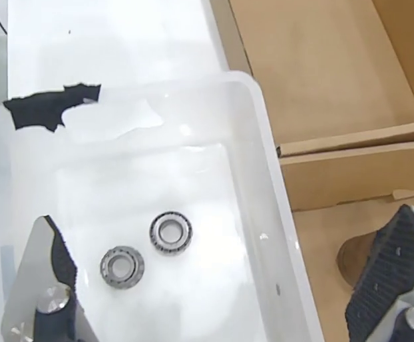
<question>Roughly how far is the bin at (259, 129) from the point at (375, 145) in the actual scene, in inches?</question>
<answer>4.3 in</answer>
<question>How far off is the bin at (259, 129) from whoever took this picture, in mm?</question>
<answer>229 mm</answer>
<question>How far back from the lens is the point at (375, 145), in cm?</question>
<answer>26.1 cm</answer>
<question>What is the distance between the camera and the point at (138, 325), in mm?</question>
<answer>267 mm</answer>
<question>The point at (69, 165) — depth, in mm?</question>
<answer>313 mm</answer>
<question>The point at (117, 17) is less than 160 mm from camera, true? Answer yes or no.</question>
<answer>no</answer>
